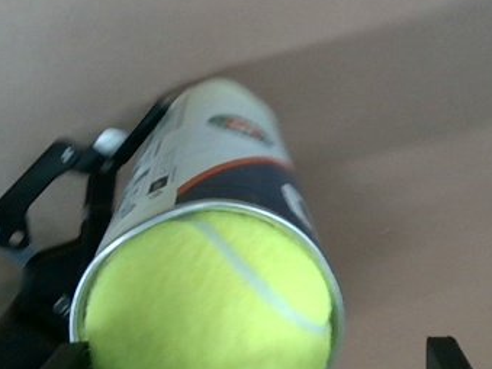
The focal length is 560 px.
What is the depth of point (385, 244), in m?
0.387
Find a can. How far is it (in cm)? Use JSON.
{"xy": [216, 154], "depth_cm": 19.5}
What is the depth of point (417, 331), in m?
0.416
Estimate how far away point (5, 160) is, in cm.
36.1
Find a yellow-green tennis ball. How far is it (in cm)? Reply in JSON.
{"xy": [206, 326], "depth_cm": 14.1}
